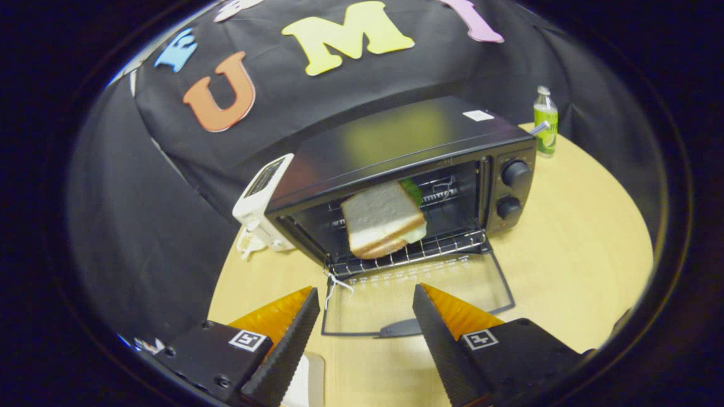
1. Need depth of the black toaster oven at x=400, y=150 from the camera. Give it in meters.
Approx. 0.188m
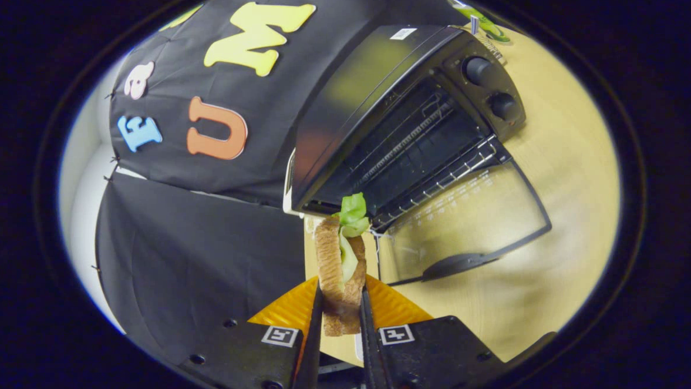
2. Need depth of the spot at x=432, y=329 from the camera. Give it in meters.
Approx. 0.054m
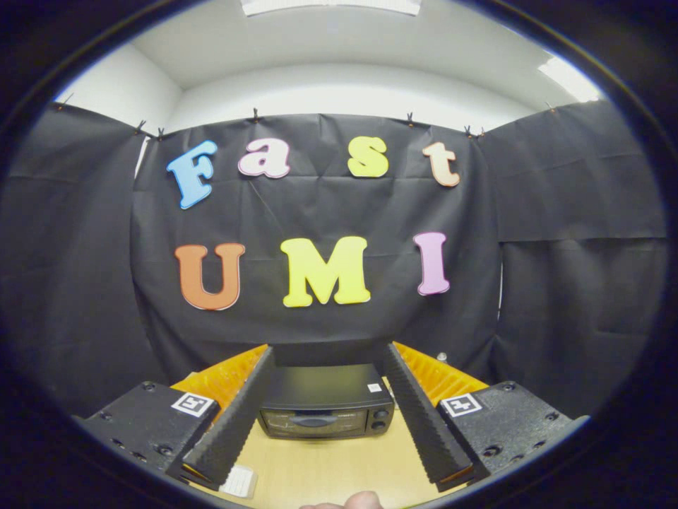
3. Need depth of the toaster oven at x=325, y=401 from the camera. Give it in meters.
Approx. 0.410m
